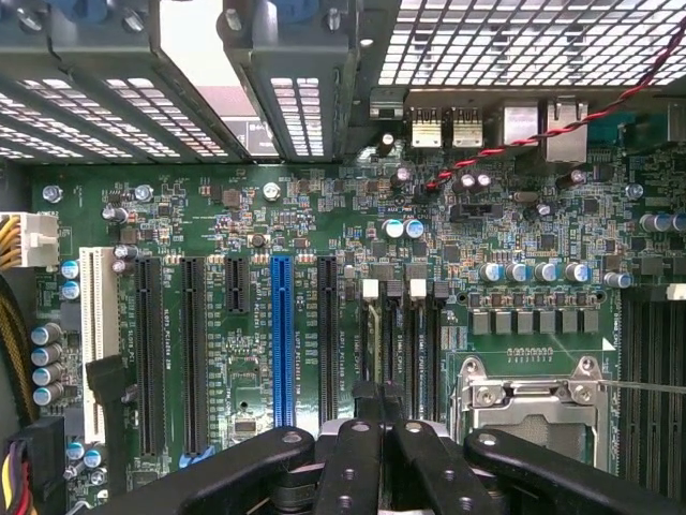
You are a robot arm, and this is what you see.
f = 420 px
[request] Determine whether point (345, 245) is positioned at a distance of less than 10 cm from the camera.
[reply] nope
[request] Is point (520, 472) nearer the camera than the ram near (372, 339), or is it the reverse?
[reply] Going with point (520, 472).
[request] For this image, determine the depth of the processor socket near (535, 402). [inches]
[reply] Somewhere near 7.7 in.
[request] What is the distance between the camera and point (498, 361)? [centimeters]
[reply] Close to 19.9 cm.
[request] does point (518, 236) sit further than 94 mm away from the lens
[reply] yep
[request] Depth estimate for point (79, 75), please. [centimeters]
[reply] I'd estimate 9.7 cm.
